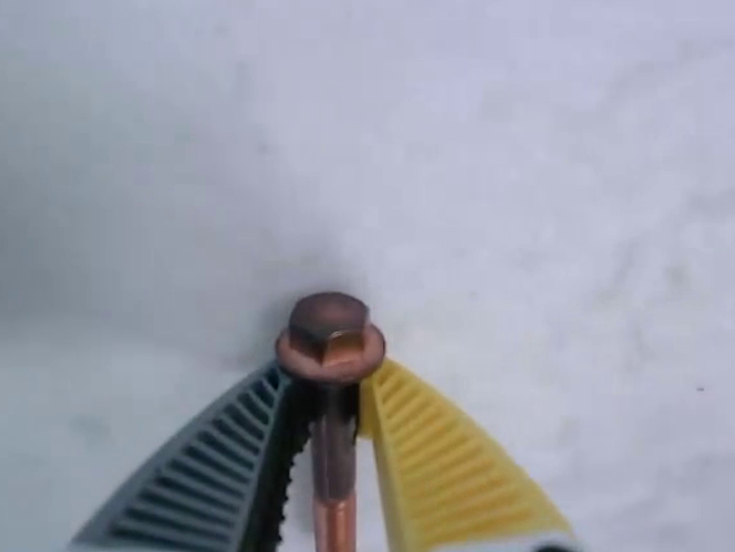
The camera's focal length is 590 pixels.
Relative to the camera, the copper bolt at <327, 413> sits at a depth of 11.6 cm.
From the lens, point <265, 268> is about 11.9 cm away.
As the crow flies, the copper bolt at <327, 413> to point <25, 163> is 7.4 cm.
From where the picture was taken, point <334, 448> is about 12.0 cm away.
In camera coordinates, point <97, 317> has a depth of 12.4 cm.
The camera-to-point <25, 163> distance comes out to 11.0 cm.
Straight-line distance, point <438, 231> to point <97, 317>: 7.4 cm.
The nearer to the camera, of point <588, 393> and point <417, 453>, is point <417, 453>.
